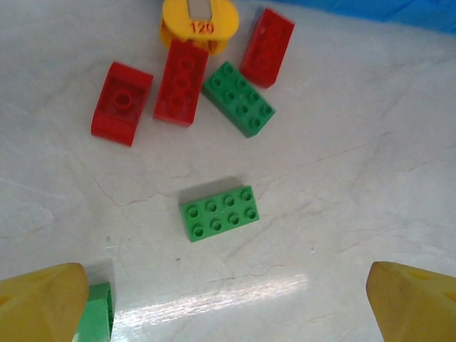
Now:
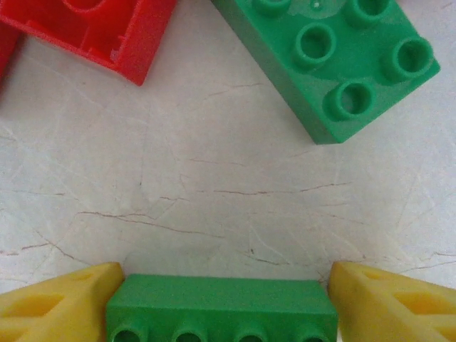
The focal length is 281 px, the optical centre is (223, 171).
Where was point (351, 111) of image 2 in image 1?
[256, 125]
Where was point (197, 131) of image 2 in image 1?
[208, 139]
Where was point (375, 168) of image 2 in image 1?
[266, 143]
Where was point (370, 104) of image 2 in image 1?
[260, 123]
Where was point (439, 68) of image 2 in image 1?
[275, 111]
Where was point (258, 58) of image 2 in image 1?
[225, 113]
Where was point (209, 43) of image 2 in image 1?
[207, 109]
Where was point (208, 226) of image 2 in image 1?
[218, 172]
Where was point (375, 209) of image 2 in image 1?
[269, 156]
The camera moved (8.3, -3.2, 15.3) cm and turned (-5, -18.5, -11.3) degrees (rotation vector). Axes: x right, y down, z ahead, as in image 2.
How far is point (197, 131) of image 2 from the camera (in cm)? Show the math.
Same point in image 1: (208, 139)
Lens distortion: small
Corrected for the turn = (208, 139) rotated by (5, 18.5, 11.3) degrees = (310, 119)
Disparity in x = 310 − 197 = 113 px
Pixels from centre = 310 − 223 = 87 px
Depth = (focal length × move right − pixels from centre × move ahead) ÷ disparity = (281 × 8.3 − 87 × 15.3) ÷ 113 = (2332.3 − 1331.1) ÷ 113 = 1001.2 ÷ 113 = 8.9 cm
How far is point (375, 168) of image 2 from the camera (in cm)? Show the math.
Same point in image 1: (266, 143)
Lens distortion: small
Corrected for the turn = (266, 143) rotated by (5, 18.5, 11.3) degrees = (376, 133)
Disparity in y = 133 − 168 = -35 px
Pixels from centre = 133 − 171 = -38 px
Depth = (focal length × move down − pixels from centre × move ahead) ÷ disparity = (281 × (-3.2) − (-38) × 15.3) ÷ (-35) = (-899.2 − (-581.4)) ÷ (-35) = -317.8 ÷ (-35) = 9.1 cm
